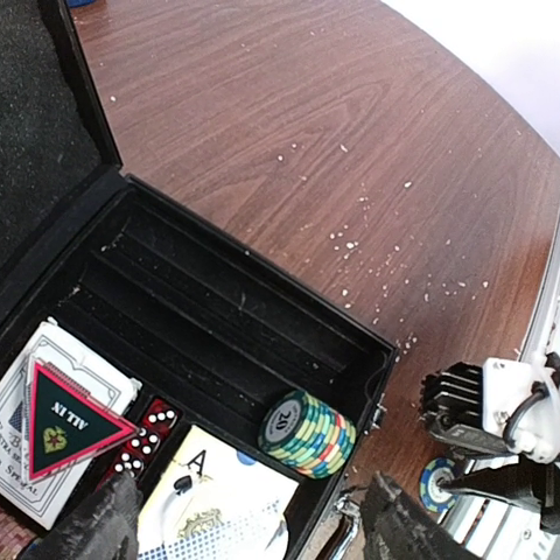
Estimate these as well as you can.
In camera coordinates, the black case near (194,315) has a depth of 9.2 inches.
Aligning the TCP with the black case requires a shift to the left.
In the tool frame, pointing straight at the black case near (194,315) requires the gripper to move down.
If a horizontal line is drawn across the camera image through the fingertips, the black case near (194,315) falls above it.
